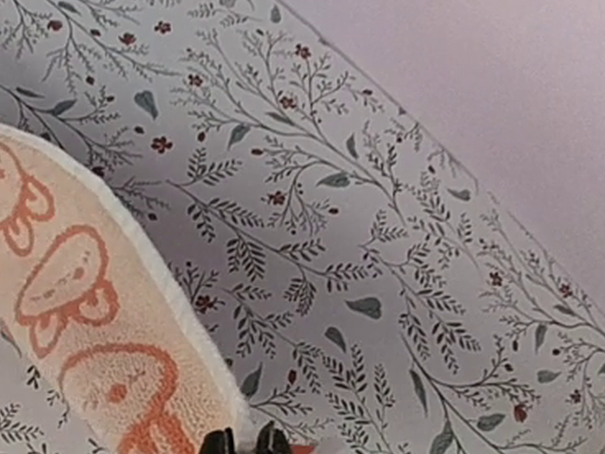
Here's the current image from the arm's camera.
Q1. Which is the closer of the two, the spot at (350, 443) or the spot at (355, 231)?
A1. the spot at (350, 443)

Q2. Say the depth of the spot at (296, 150). (in centimeters)
A2. ~50.0 centimetres

Q3. Who is nearer to the camera, the spot at (239, 252) or the spot at (485, 176)?
A3. the spot at (239, 252)

Q4. camera to the spot at (479, 168) distance pls
(in centimeters)
A4. ~55.1 centimetres

Q5. How far away from the viewer does the spot at (604, 232) sit (centimeters)?
A5. ~48.8 centimetres

